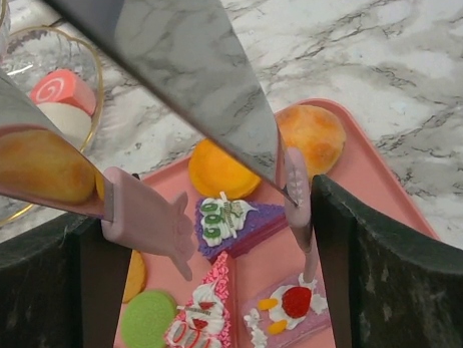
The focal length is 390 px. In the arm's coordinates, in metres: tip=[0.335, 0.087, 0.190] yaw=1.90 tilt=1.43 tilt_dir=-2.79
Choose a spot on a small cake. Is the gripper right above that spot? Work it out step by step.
Small cake: pixel (288, 312)
Going straight down, the gripper lands at: (287, 279)
Offset right in the image ≈ 0.005 m
Offset up in the image ≈ -0.029 m
Image right, in the arm's axes = (cos(yaw), sin(yaw)) = (cos(1.90), sin(1.90)) = (-0.323, 0.946)
Image up, in the arm's axes = (-sin(yaw), cos(yaw)) = (-0.946, -0.323)
Move = offset right * image right + offset up * image up = 0.005 * (-0.323, 0.946) + (-0.029) * (-0.946, -0.323) = (0.026, 0.014) m
Target = tip + move = (0.335, 0.087) + (0.026, 0.014) = (0.361, 0.101) m
Length of the move = sqrt(0.026^2 + 0.014^2) = 0.030 m
Lined up (within 0.02 m)? 0.030 >= 0.02, so no
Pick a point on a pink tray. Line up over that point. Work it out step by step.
Pink tray: pixel (362, 171)
Going straight down, the gripper lands at: (287, 279)
Offset right in the image ≈ 0.067 m
Offset up in the image ≈ 0.079 m
Image right, in the arm's axes = (cos(yaw), sin(yaw)) = (cos(1.90), sin(1.90)) = (-0.323, 0.946)
Image up, in the arm's axes = (-sin(yaw), cos(yaw)) = (-0.946, -0.323)
Move = offset right * image right + offset up * image up = 0.067 * (-0.323, 0.946) + 0.079 * (-0.946, -0.323) = (-0.096, 0.038) m
Target = tip + move = (0.335, 0.087) + (-0.096, 0.038) = (0.239, 0.125) m
Length of the move = sqrt((-0.096)^2 + 0.038^2) = 0.103 m
Lined up before moving (within 0.02 m)? 0.103 >= 0.02, so no
